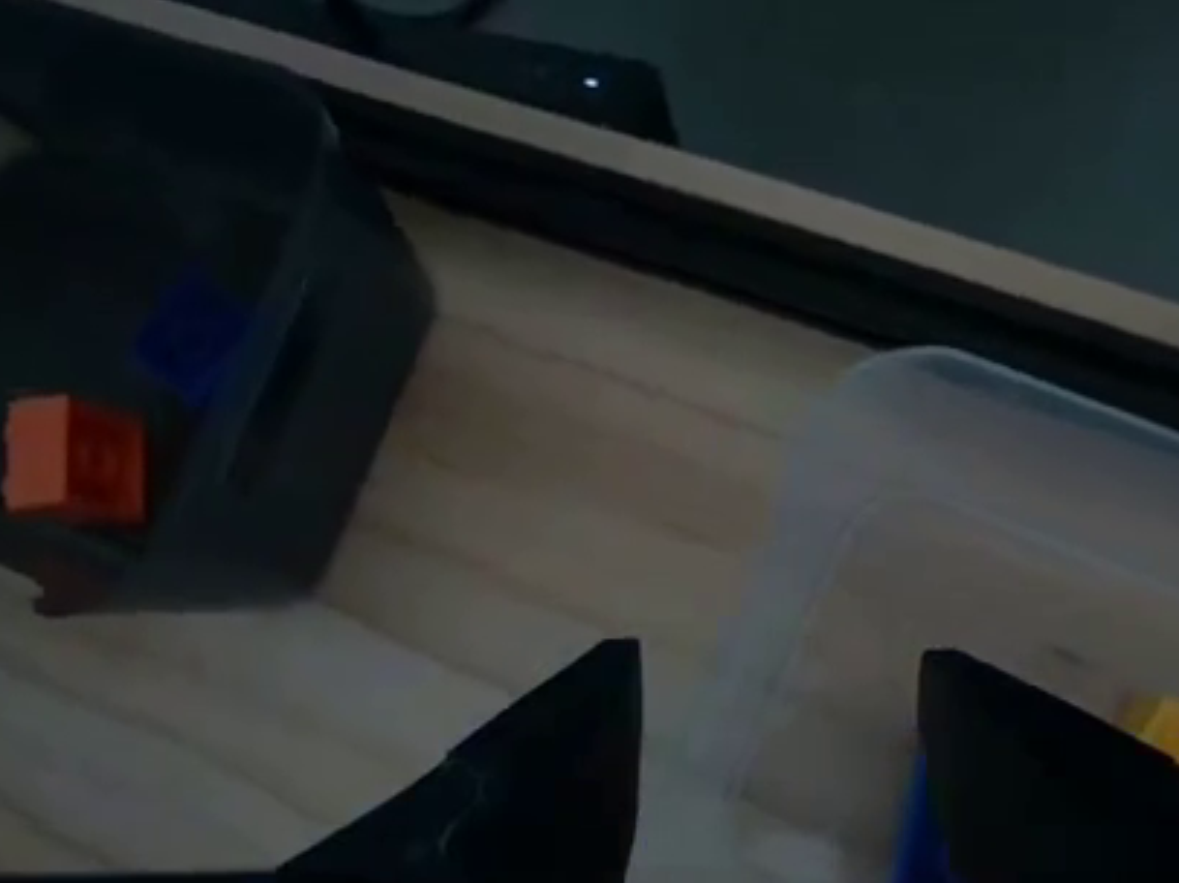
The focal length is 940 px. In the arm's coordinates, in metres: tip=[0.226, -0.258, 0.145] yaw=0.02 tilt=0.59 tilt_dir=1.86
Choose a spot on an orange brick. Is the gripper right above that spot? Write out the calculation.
Orange brick: pixel (71, 440)
Spot straight below the gripper: (841, 700)
Offset right in the picture ~ -0.216 m
Offset up in the picture ~ 0.073 m
Picture right, in the arm's axes = (cos(yaw), sin(yaw)) = (cos(0.02), sin(0.02)) = (1.000, 0.020)
Picture up, in the arm's axes = (-sin(yaw), cos(yaw)) = (-0.020, 1.000)
Move = offset right * picture right + offset up * picture up = -0.216 * (1.000, 0.020) + 0.073 * (-0.020, 1.000) = (-0.217, 0.069) m
New position = tip + move = (0.226, -0.258) + (-0.217, 0.069) = (0.009, -0.189) m
Length of the move = sqrt((-0.217)**2 + 0.069**2) = 0.228 m
Lined up (within 0.02 m)? 0.228 >= 0.02, so no
